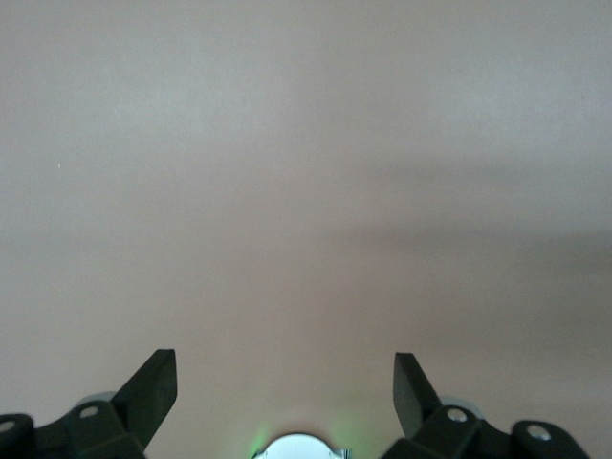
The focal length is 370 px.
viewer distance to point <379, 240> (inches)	25
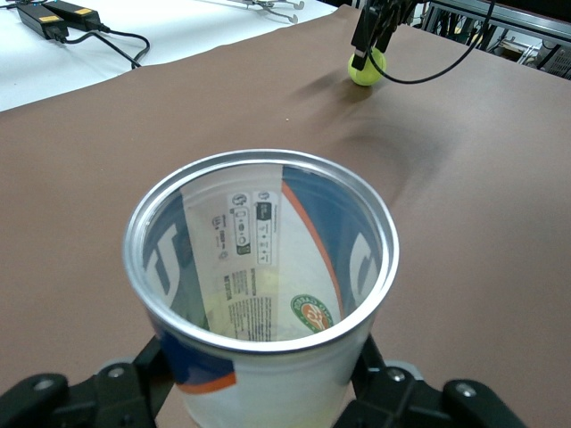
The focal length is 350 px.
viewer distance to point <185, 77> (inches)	23
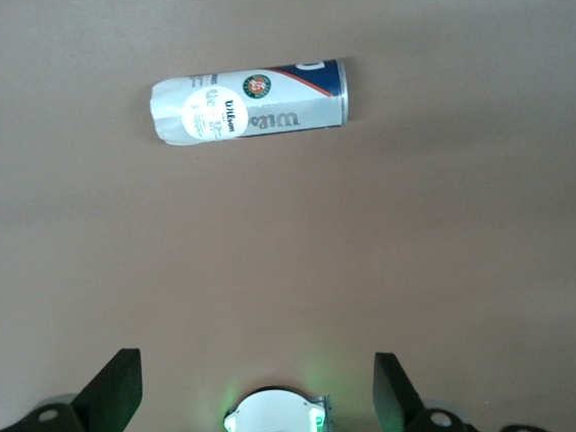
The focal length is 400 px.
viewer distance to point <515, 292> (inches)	25
